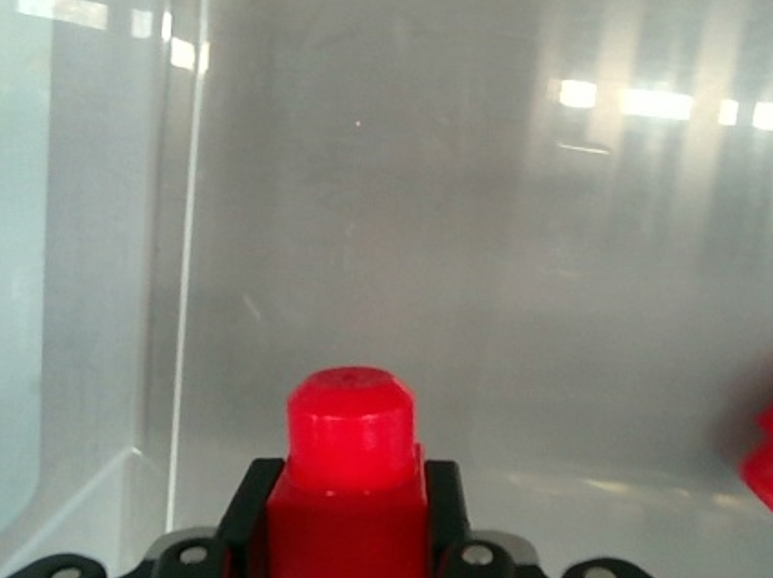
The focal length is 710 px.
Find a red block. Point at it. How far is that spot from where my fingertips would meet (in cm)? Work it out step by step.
Where the fingertips would meet: pixel (352, 528), depth ≈ 16.4 cm
Red block: pixel (350, 548), depth ≈ 13.5 cm
Forward = object depth - fingertip depth = 13.5 - 16.4 = -2.9 cm
Right of the fingertips ≈ 0.1 cm
Down from the fingertips ≈ -0.7 cm
Distance = √(forward² + right² + down²) = √((-2.9)² + 0.1² + (-0.7)²) = 3.0 cm
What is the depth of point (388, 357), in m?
0.263
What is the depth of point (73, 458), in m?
0.269
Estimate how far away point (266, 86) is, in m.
0.244
